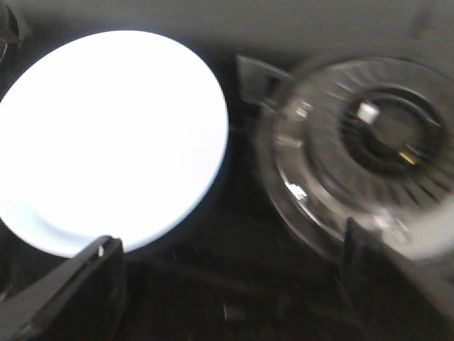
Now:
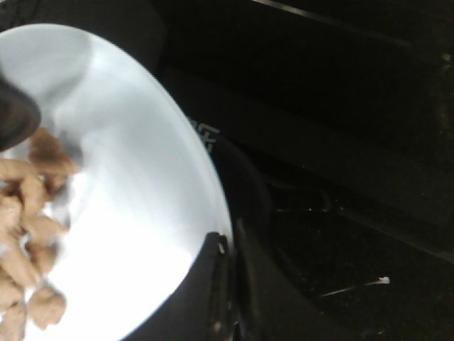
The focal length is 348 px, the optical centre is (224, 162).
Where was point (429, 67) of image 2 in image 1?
[244, 147]
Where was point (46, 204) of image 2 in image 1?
out of view
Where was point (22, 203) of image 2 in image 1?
out of view
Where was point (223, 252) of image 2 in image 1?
on the gripper
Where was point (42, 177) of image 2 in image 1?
out of view
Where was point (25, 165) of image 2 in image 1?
out of view
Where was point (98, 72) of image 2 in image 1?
out of view
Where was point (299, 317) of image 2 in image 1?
on the gripper
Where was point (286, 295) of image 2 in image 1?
on the gripper
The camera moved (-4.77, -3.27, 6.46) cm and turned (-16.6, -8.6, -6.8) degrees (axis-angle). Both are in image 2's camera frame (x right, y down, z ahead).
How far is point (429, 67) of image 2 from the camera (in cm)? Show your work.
Match in image 1: (244, 147)
Lens distortion: small
Corrected for the turn = (244, 147) rotated by (16.6, 8.6, 6.8) degrees = (308, 46)
Disparity in x = 308 − 429 = -121 px
Pixels from centre = 308 − 224 = 84 px
Depth = (focal length × move right − pixels from centre × move ahead) / disparity = (348 × (-4.77) − 84 × 6.46) / (-121) = (-1659.96 − 542.64) / (-121) = -2202.6 / (-121) = 18.2 cm
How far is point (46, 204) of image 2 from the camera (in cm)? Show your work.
Match in image 1: out of view, so can't triangulate
Estimated depth ≈ 17.2 cm
